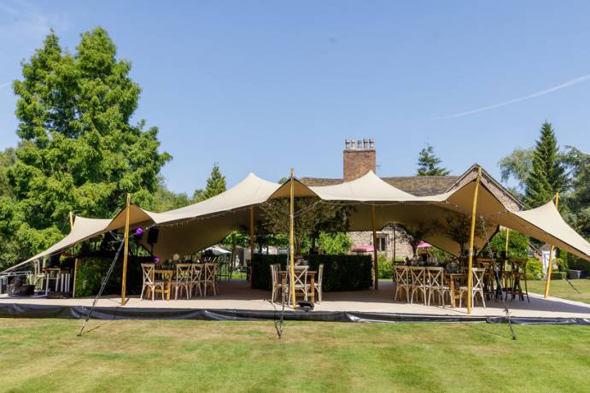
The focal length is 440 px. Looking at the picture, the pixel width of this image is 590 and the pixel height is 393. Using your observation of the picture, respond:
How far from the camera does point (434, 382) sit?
13.5 feet

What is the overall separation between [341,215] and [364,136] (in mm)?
11439

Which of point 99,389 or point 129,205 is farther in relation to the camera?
point 129,205

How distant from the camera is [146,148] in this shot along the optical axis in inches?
746

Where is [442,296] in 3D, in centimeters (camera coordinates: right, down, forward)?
(275, 185, 823)

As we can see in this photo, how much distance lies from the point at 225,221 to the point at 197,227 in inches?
34.8

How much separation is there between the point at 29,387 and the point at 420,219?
34.4 feet

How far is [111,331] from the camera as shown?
255 inches

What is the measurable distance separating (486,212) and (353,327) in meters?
4.01

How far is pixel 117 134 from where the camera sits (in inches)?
671

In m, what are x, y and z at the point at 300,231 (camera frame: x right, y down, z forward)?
(0.14, 0.82, 10.45)

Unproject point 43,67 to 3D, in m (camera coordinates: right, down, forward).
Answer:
(-9.35, -4.77, 16.41)

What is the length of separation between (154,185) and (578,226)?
27.4 meters

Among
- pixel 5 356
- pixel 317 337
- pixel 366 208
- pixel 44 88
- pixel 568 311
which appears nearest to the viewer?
pixel 5 356

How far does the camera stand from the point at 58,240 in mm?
15367

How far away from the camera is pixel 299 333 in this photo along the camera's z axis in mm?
6207

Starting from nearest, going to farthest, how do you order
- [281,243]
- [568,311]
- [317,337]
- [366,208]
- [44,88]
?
[317,337] < [568,311] < [366,208] < [44,88] < [281,243]

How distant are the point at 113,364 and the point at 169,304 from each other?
3.38 meters

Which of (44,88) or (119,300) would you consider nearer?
(119,300)

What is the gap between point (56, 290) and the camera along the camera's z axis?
1010cm

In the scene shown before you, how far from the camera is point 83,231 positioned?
32.2ft

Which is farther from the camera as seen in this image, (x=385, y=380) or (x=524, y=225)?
(x=524, y=225)

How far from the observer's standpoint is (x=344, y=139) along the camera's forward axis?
22.4 m
